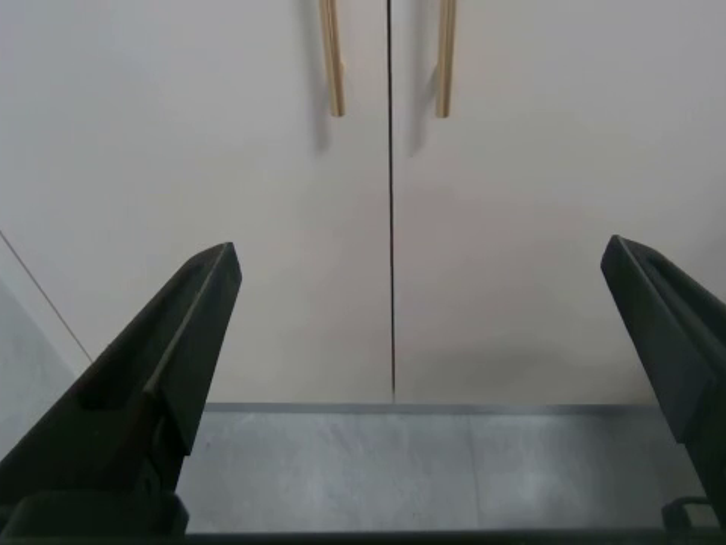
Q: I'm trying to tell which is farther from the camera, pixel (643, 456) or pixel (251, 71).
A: pixel (643, 456)
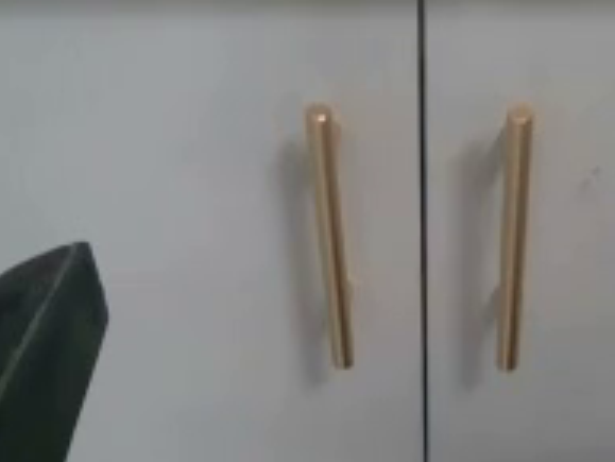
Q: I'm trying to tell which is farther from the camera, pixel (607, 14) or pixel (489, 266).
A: pixel (489, 266)
